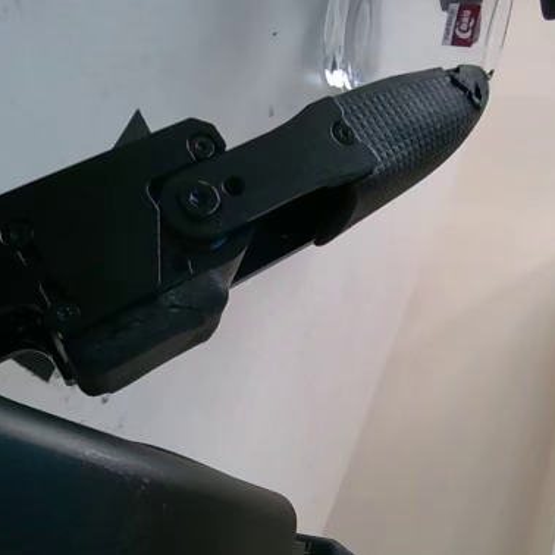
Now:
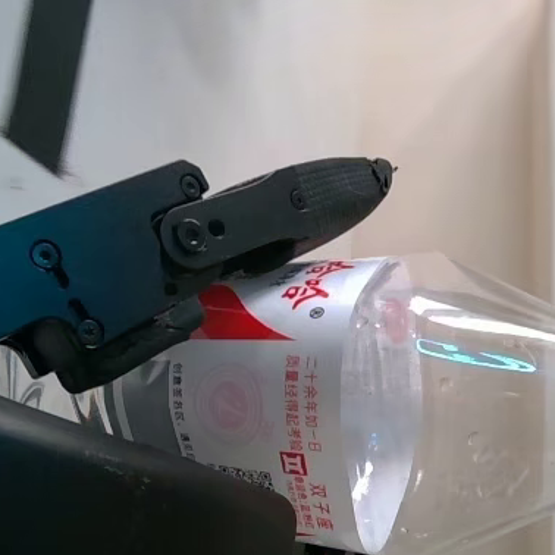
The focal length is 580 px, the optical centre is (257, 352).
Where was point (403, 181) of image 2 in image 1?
[438, 354]
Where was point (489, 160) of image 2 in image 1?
[529, 360]
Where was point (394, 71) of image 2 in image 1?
[458, 246]
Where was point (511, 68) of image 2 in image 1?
out of view
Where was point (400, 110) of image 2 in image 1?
[453, 285]
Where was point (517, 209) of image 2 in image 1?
[546, 417]
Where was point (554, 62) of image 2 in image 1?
out of view
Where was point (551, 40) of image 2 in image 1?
out of view
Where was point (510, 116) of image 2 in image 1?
out of view
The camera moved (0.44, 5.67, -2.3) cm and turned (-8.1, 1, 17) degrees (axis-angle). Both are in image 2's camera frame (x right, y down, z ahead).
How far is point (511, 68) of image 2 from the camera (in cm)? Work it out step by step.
Same point in image 1: out of view, so can't triangulate
Depth by eye ≈ 73.2 cm
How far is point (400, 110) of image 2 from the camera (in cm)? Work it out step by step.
Same point in image 1: (453, 285)
Lens distortion: small
Corrected for the turn = (453, 285) rotated by (8.1, -1, -17) degrees = (407, 147)
Shift in y = 147 − 110 = 37 px
Pixels from centre = 147 − 352 = -205 px
Depth = (focal length × move down − pixels from centre × move ahead) ÷ shift = (580 × 5.67 − (-205) × (-2.3)) ÷ 37 = (3288.6 − 471.5) ÷ 37 = 2817.1 ÷ 37 = 76.1 cm
